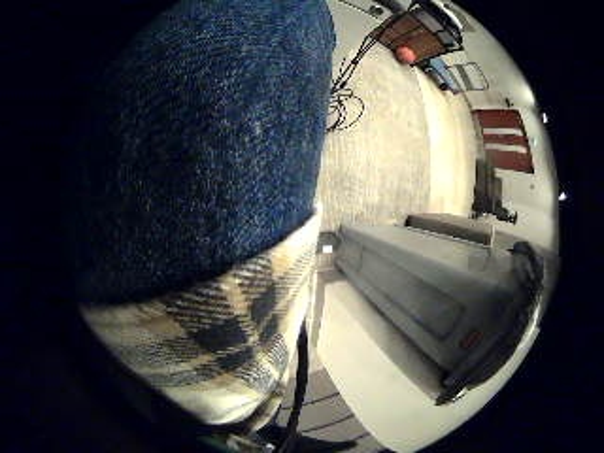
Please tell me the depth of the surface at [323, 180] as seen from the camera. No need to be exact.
63 cm
